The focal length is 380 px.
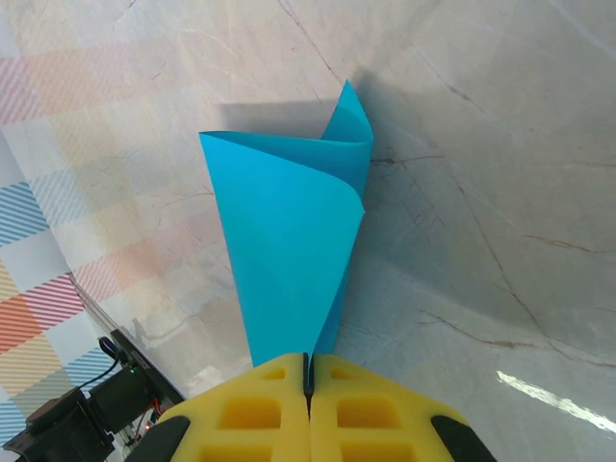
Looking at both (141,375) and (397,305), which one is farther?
(141,375)

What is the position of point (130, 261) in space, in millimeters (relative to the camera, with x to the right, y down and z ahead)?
(-147, 24, 319)

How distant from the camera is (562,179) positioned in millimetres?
69

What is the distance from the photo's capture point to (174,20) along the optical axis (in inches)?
5.24

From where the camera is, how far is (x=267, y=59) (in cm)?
10.9

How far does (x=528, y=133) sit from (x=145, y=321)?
381 millimetres

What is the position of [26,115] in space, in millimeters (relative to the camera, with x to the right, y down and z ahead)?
(-272, -115, 367)

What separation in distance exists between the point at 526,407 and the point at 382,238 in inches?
2.25

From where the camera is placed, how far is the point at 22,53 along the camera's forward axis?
28.5 centimetres

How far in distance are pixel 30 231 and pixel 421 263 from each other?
2.329ft

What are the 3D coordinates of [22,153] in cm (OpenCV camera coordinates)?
(-36.3, -10.2, 48.3)

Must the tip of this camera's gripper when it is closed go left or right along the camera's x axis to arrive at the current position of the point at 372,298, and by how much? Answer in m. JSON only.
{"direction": "right", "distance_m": 0.021}

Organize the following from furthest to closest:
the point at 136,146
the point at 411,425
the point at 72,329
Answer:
the point at 72,329
the point at 136,146
the point at 411,425

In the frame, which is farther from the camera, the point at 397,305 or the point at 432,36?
the point at 397,305

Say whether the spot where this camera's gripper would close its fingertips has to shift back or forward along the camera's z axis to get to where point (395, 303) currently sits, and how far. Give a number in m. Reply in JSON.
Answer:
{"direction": "forward", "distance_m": 0.022}

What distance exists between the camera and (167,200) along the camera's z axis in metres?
0.206

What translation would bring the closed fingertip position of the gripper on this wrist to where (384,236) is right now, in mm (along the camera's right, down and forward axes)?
(21, -34, 14)

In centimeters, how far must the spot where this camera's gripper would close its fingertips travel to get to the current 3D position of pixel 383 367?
4.9

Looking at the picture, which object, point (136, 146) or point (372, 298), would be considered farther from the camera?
point (136, 146)

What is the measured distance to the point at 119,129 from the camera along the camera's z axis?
0.696 feet

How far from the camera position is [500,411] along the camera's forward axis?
0.338ft

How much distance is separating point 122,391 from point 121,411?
0.072 feet

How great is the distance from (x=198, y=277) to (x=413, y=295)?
0.486 ft

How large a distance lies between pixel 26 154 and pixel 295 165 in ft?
1.640

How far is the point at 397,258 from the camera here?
107 millimetres

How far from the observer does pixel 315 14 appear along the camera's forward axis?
9.2 cm

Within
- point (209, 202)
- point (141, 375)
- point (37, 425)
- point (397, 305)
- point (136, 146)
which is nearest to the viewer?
point (397, 305)
